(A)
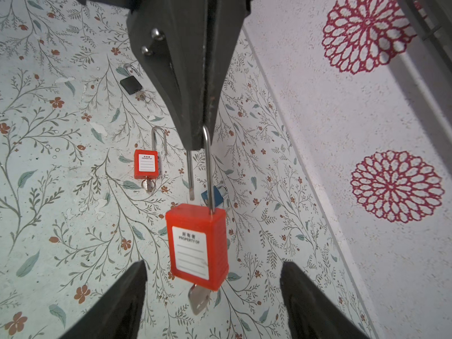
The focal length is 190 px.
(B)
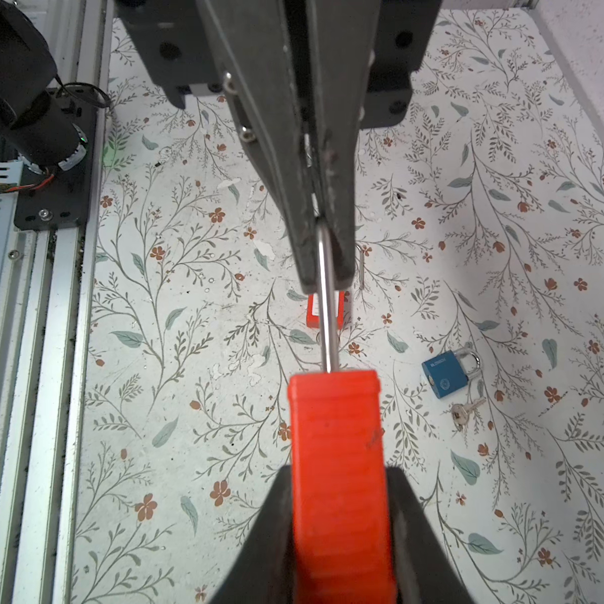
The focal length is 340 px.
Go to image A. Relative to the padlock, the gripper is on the right.
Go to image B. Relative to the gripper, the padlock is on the right.
